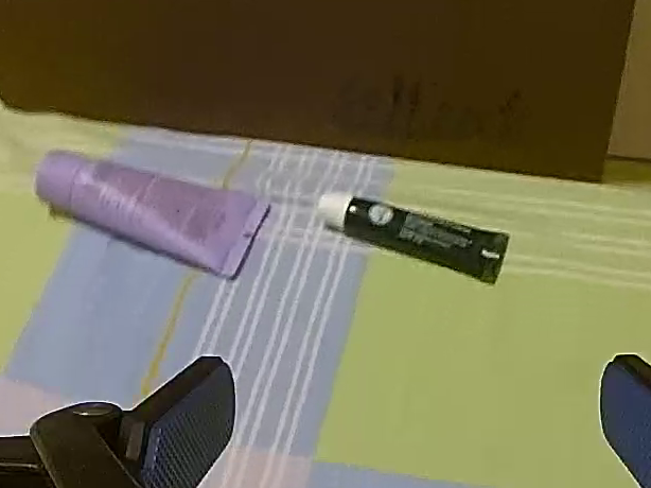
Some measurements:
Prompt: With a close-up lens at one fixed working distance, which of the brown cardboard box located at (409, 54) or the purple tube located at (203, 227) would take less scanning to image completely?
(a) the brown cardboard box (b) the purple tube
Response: b

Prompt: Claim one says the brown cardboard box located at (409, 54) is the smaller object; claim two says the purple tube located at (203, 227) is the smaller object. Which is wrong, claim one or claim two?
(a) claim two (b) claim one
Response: b

